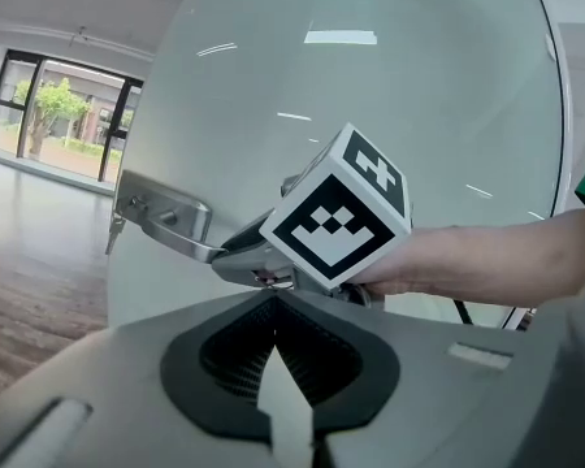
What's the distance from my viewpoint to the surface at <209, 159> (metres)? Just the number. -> 0.249
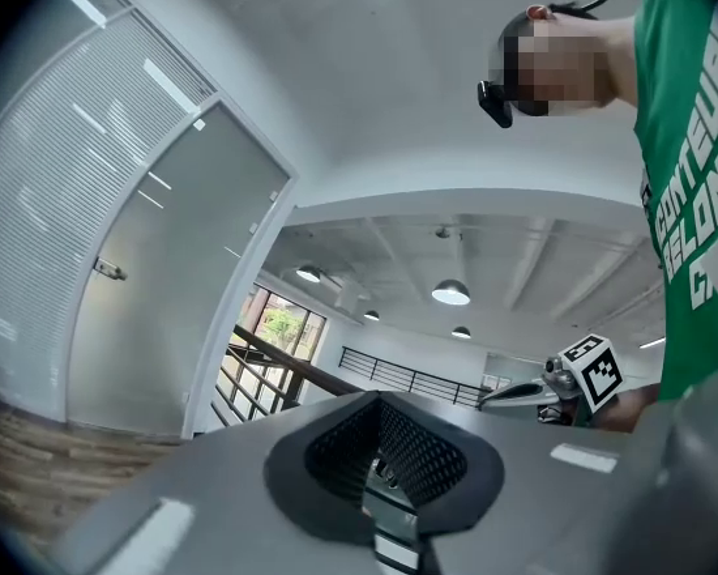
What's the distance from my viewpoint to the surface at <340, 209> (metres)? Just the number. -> 1.422
